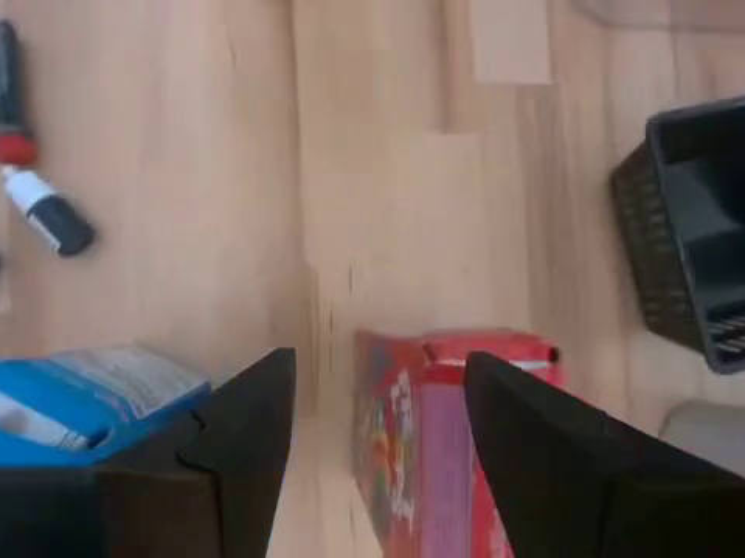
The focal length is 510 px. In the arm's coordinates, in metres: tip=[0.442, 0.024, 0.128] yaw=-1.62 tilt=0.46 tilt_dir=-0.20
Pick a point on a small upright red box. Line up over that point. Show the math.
Small upright red box: pixel (449, 427)
Where the gripper would land: (345, 346)
Gap right in the picture ≈ 0.016 m
Gap up in the picture ≈ -0.015 m
Picture right, in the arm's axes = (cos(yaw), sin(yaw)) = (cos(-1.62), sin(-1.62)) = (-0.049, -0.999)
Picture up, in the arm's axes = (-sin(yaw), cos(yaw)) = (0.999, -0.049)
Move = gap right × picture right + gap up × picture up = 0.016 × (-0.049, -0.999) + (-0.015) × (0.999, -0.049) = (-0.016, -0.015) m
Target = tip + move = (0.442, 0.024) + (-0.016, -0.015) = (0.426, 0.009) m
Length of the move = √((-0.016)² + (-0.015)²) = 0.022 m
Lined up before moving (within 0.02 m)? 0.022 ≥ 0.02, so no
